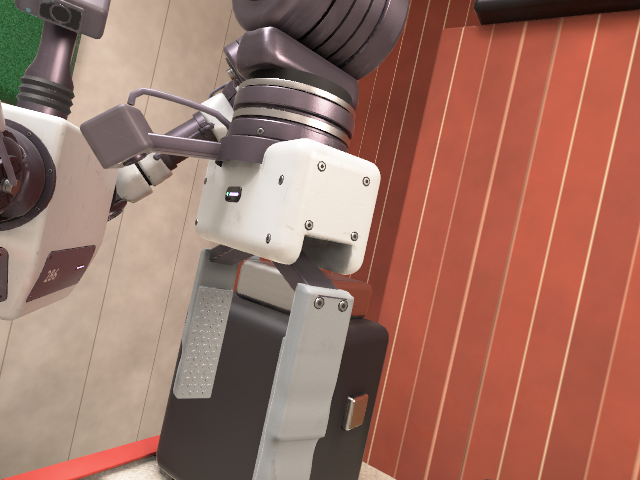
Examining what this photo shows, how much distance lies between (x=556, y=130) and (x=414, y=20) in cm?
89.0

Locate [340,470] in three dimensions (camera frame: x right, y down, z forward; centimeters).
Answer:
(2.5, 28.0, 53.7)

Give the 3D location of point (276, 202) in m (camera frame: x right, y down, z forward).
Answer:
(-0.018, -0.015, 0.180)

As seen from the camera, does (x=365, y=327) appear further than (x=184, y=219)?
No

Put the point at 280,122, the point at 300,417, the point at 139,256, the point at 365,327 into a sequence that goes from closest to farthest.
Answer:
1. the point at 300,417
2. the point at 280,122
3. the point at 365,327
4. the point at 139,256

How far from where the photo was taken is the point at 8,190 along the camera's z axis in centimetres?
42.1

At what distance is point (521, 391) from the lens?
1.015 meters

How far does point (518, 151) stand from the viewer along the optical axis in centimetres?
108.4

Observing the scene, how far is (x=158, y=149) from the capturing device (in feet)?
0.680

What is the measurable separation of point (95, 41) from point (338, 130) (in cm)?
153.4

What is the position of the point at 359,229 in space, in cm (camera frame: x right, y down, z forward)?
(1.7, -0.5, 19.3)

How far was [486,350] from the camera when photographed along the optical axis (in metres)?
1.068

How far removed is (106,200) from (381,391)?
2.801 feet

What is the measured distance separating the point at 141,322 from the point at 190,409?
136.0cm

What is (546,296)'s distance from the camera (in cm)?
101.1

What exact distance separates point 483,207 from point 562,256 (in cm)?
21.4

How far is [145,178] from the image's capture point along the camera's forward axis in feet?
2.717

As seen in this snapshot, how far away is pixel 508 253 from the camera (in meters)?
1.068

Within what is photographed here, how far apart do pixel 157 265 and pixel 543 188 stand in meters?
1.399

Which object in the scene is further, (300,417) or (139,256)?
(139,256)

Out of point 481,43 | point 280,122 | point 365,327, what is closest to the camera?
point 280,122

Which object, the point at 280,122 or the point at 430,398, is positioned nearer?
the point at 280,122

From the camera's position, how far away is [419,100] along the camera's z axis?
1.634m
